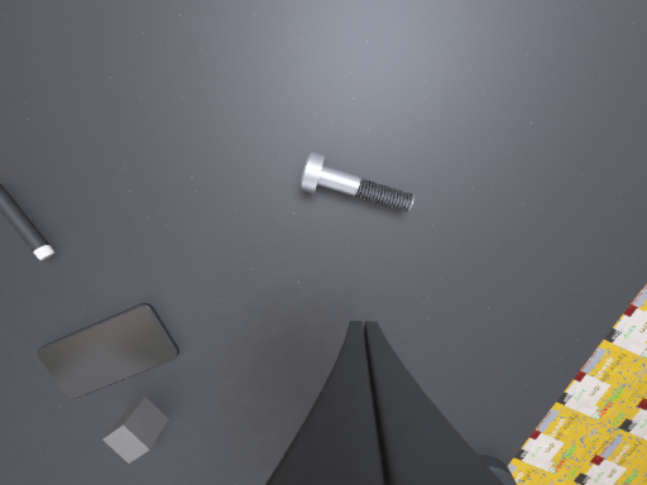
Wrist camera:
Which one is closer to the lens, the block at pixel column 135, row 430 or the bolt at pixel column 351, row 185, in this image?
the bolt
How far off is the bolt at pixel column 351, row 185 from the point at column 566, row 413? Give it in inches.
58.8in
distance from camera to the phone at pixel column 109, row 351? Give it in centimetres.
39.1cm
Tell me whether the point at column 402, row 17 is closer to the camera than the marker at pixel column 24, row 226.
yes
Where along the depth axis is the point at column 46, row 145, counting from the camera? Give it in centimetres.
34.0cm
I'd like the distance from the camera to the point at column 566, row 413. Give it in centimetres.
126.1cm
